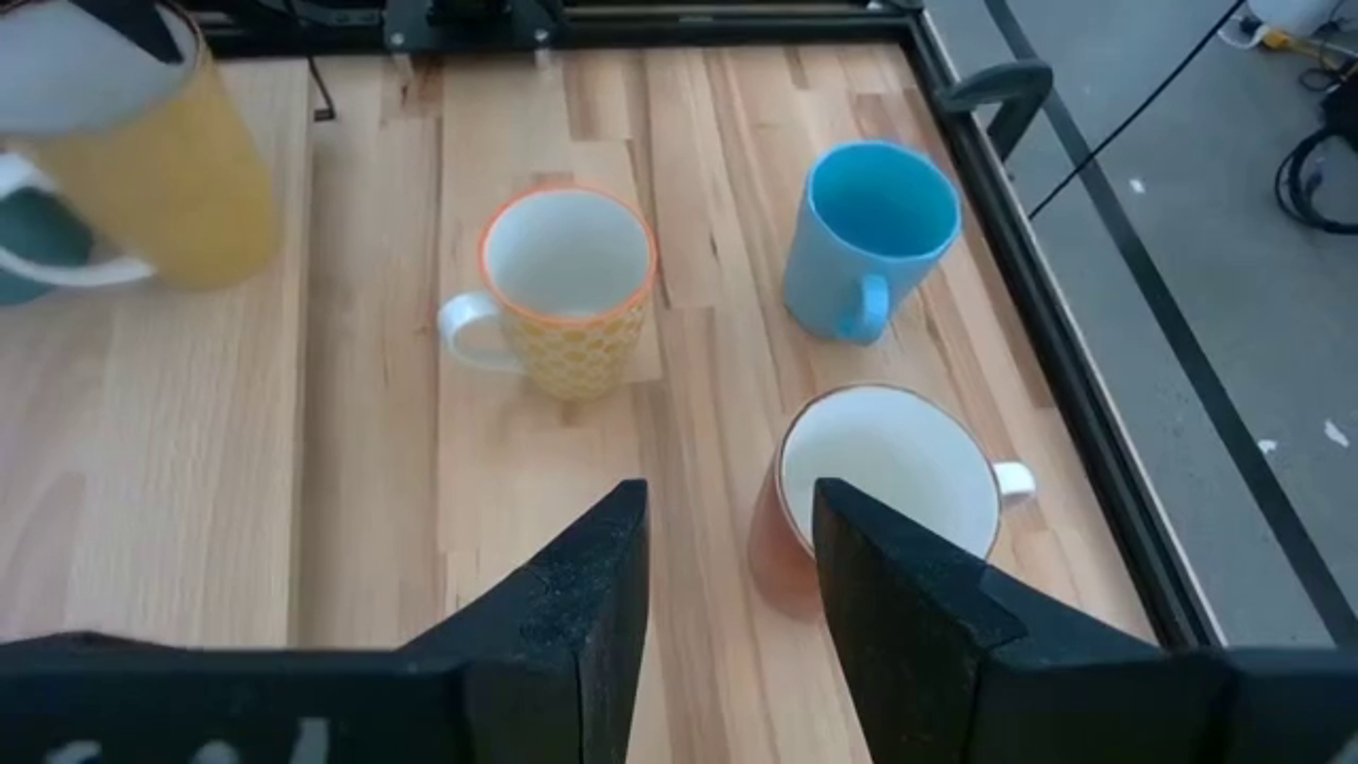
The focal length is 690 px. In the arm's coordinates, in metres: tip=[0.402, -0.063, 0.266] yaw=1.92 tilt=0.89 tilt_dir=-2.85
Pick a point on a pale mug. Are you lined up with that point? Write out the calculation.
Pale mug: at (875, 438)
Going straight down, the gripper lands at: (659, 693)
Error right in the picture ~ 0.084 m
Error up in the picture ~ 0.088 m
Picture right, in the arm's axes = (cos(yaw), sin(yaw)) = (cos(1.92), sin(1.92)) = (-0.342, 0.940)
Picture up, in the arm's axes = (-sin(yaw), cos(yaw)) = (-0.940, -0.342)
Move = error right * picture right + error up * picture up = 0.084 * (-0.342, 0.940) + 0.088 * (-0.940, -0.342) = (-0.111, 0.049) m
New position = tip + move = (0.402, -0.063) + (-0.111, 0.049) = (0.291, -0.014) m
Length of the move = sqrt((-0.111)**2 + 0.049**2) = 0.121 m
Lined up (within 0.02 m)? 0.121 >= 0.02, so no
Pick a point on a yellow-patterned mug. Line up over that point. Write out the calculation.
Yellow-patterned mug: at (567, 242)
Going straight down, the gripper lands at: (659, 693)
Error right in the picture ~ -0.058 m
Error up in the picture ~ 0.213 m
Picture right, in the arm's axes = (cos(yaw), sin(yaw)) = (cos(1.92), sin(1.92)) = (-0.342, 0.940)
Picture up, in the arm's axes = (-sin(yaw), cos(yaw)) = (-0.940, -0.342)
Move = error right * picture right + error up * picture up = -0.058 * (-0.342, 0.940) + 0.213 * (-0.940, -0.342) = (-0.180, -0.127) m
New position = tip + move = (0.402, -0.063) + (-0.180, -0.127) = (0.222, -0.190) m
Length of the move = sqrt((-0.180)**2 + (-0.127)**2) = 0.220 m
Lined up before moving (within 0.02 m)? 0.220 >= 0.02, so no
